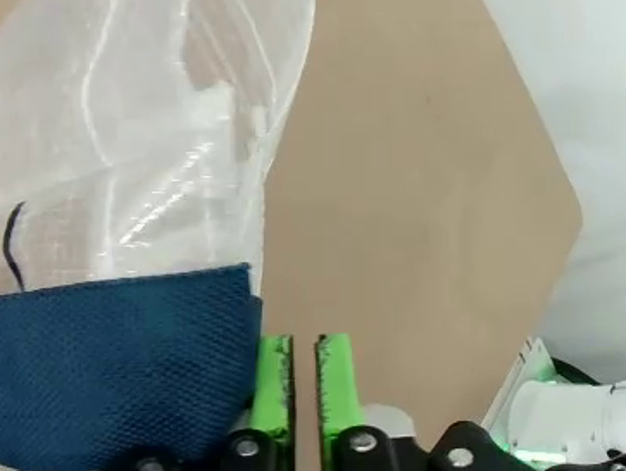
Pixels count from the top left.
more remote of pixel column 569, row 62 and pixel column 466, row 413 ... Pixel column 569, row 62.
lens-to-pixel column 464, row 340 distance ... 58.5 cm.
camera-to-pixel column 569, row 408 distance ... 74.1 cm.
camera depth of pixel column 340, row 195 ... 50.8 cm.
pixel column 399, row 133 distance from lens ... 57.3 cm.
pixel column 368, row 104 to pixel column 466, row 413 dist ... 30.4 cm.
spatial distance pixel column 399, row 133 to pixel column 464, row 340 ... 20.9 cm.
